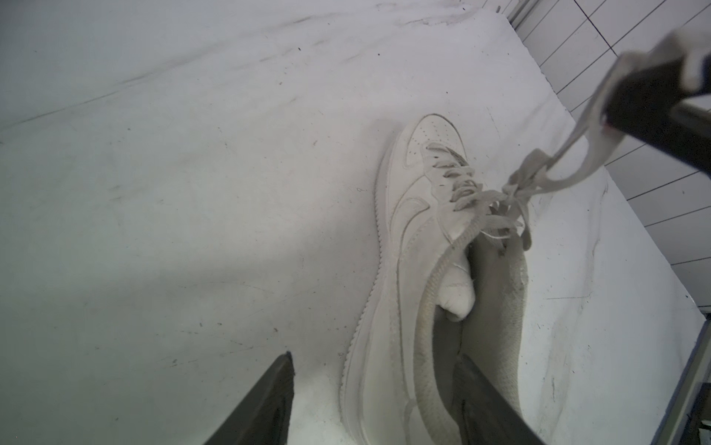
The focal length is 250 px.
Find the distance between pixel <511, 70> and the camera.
Estimated at 0.487 metres.
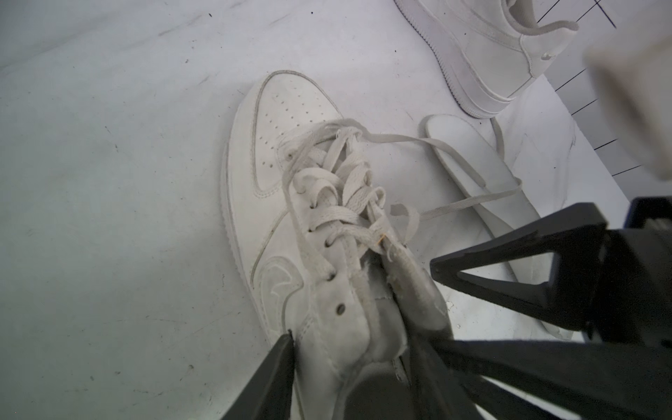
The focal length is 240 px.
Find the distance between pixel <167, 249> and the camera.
Estimated at 0.150 metres.
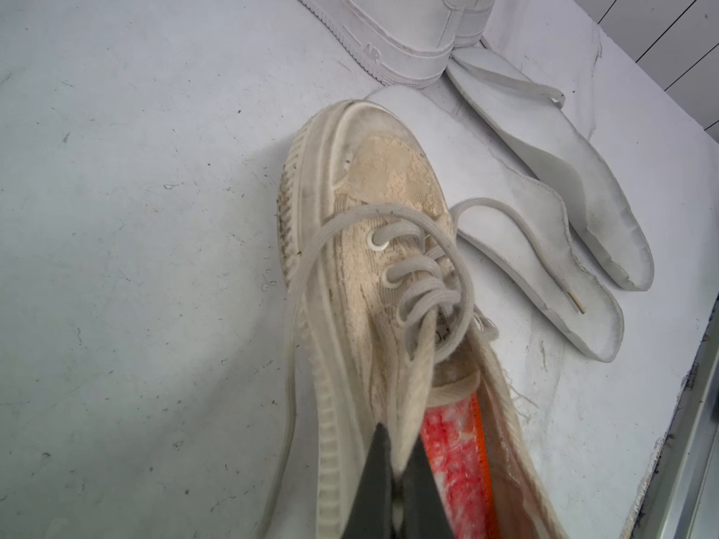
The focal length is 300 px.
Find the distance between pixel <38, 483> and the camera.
Estimated at 0.137 metres.
